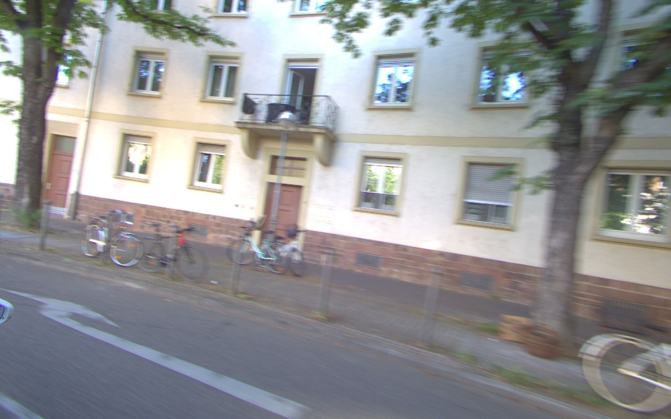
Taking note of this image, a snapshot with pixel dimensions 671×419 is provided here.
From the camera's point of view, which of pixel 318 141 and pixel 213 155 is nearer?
pixel 318 141

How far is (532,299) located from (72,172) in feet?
54.5

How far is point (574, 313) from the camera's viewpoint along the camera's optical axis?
5183mm

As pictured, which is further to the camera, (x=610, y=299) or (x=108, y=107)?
(x=108, y=107)

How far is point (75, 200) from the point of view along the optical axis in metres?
12.8

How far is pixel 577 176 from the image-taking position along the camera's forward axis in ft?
16.8

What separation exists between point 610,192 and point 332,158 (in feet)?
24.0

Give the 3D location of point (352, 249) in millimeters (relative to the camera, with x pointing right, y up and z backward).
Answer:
(466, -894, -10410)

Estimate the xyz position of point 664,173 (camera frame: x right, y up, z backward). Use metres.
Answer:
(7.03, 0.94, -7.41)

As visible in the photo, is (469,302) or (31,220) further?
(31,220)

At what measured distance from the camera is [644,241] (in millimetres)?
7508

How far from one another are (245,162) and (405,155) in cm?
543

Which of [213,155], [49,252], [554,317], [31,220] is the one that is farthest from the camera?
[213,155]

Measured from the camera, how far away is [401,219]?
392 inches

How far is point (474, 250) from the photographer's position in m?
9.06

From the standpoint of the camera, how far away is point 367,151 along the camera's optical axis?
34.3ft

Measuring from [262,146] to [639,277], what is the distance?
10589 mm

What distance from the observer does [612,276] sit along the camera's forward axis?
7591 millimetres

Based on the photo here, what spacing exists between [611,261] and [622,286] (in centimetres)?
54

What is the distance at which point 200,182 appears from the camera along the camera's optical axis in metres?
12.5

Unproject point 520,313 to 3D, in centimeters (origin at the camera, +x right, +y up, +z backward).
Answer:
(398, -198, -747)

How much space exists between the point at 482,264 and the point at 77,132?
49.8ft

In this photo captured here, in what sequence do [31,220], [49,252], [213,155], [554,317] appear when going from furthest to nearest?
[213,155] → [31,220] → [49,252] → [554,317]
